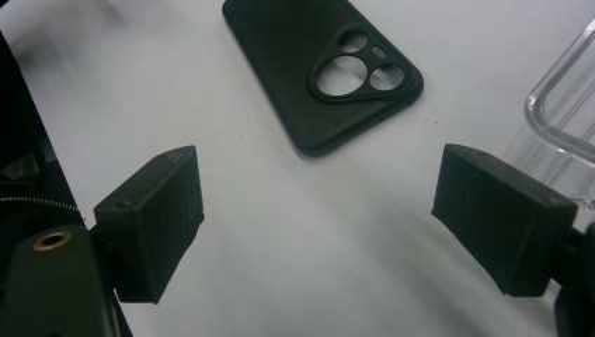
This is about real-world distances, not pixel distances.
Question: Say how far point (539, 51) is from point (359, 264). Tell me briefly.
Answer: About 0.138 m.

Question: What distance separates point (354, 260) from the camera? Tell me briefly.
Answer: Roughly 0.137 m.

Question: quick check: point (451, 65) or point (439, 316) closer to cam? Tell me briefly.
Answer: Going with point (439, 316).

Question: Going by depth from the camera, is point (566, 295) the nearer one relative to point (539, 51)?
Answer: yes

